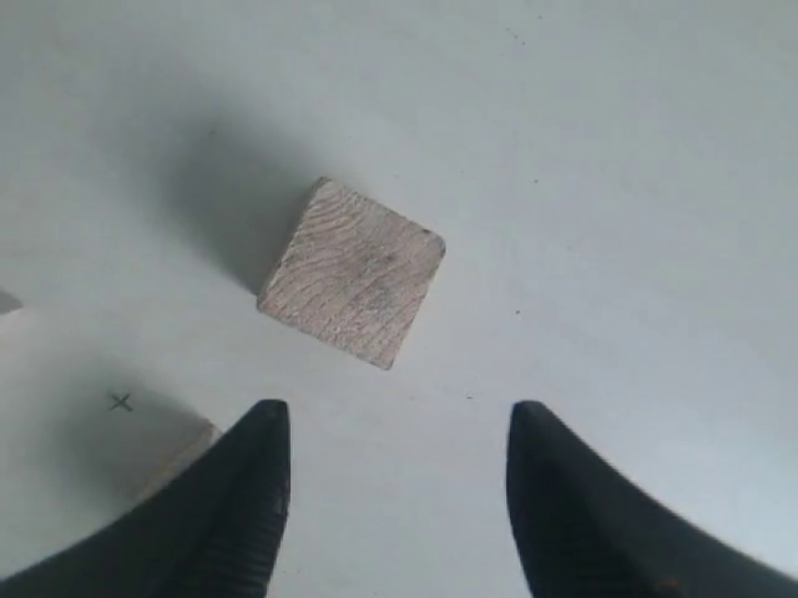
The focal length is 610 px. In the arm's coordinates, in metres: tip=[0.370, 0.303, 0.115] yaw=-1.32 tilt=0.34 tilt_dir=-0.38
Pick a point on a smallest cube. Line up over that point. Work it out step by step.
Smallest cube: at (350, 279)
Where the gripper would land: (340, 351)
Error right in the picture ≈ 0.004 m
Error up in the picture ≈ 0.024 m
Picture right, in the arm's axes = (cos(yaw), sin(yaw)) = (cos(-1.32), sin(-1.32)) = (0.248, -0.969)
Picture up, in the arm's axes = (-sin(yaw), cos(yaw)) = (0.969, 0.248)
Move = error right * picture right + error up * picture up = 0.004 * (0.248, -0.969) + 0.024 * (0.969, 0.248) = (0.024, 0.002) m
Goal = tip + move = (0.370, 0.303) + (0.024, 0.002) = (0.394, 0.305) m
Length of the move = sqrt(0.024^2 + 0.002^2) = 0.024 m
Lined up to begin with (within 0.02 m)? 0.024 >= 0.02, so no
